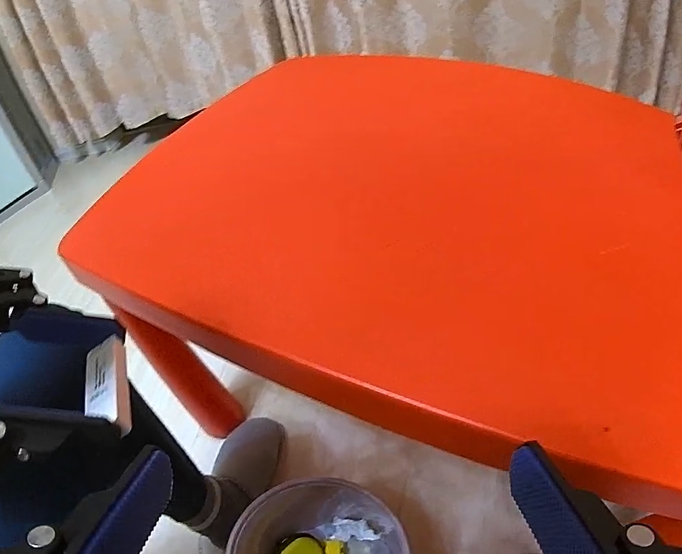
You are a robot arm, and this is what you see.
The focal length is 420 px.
In this image, the point at x=49, y=250 is behind the point at x=522, y=174 by roughly 1031 millimeters.
Checking the point at x=21, y=277 against the point at x=203, y=327, the one with less depth is the point at x=21, y=277.
The direct distance between the point at x=425, y=40 and the point at x=49, y=250 works out to 1561 millimeters.
The point at x=445, y=427 lies at a distance from the point at x=522, y=174 of about 239 millimeters.
